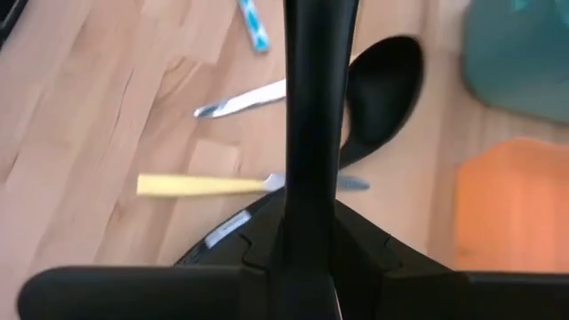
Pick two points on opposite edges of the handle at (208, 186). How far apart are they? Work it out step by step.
Physical size ~ 10.9 cm
Opposite edges: (138, 184), (263, 188)
Size in the image = sqrt((263 - 138)**2 + (188 - 184)**2) = 125 px
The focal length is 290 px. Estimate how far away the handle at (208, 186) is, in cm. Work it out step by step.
Depth = focal length * physical size / size in the image = 290 * 10.9 / 125 = 25.3 cm
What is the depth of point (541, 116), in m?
0.324
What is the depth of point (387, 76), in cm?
26.3
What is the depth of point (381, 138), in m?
0.271
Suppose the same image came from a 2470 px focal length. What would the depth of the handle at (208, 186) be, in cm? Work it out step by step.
Depth = focal length * physical size / size in the image = 2470 * 10.9 / 125 = 215.4 cm
